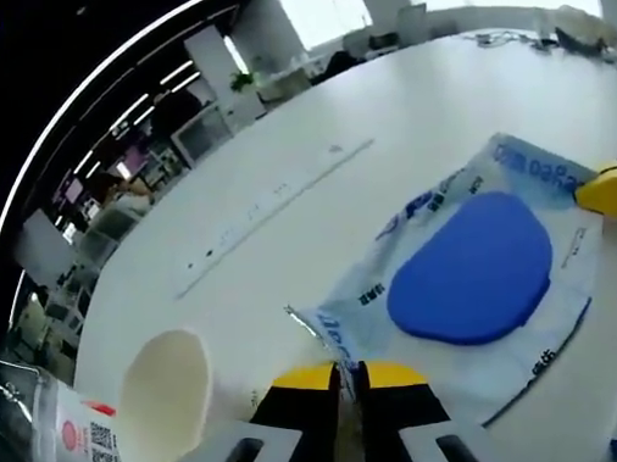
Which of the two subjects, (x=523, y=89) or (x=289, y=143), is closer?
(x=523, y=89)

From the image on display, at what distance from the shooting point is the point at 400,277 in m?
0.135

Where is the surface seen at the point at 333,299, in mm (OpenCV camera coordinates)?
(15, 41, 150)

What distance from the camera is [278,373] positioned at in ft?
0.468

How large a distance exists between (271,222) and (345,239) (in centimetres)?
10.1

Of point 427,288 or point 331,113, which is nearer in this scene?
point 427,288

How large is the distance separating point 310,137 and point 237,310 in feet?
1.006

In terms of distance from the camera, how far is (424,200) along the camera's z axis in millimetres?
170

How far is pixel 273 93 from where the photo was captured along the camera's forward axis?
10.483ft

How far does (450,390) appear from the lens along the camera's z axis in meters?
0.085

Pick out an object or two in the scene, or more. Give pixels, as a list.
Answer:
- clear packet (481, 274)

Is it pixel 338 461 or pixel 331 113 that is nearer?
pixel 338 461

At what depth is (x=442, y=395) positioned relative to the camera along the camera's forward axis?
0.085m

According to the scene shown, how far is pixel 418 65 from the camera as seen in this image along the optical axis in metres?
0.520

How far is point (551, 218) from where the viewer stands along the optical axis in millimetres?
106

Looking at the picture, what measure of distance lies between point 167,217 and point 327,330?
1.756 ft

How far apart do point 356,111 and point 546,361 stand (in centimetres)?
43.1

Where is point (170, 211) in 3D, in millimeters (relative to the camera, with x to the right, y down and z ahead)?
(-335, -52, 560)
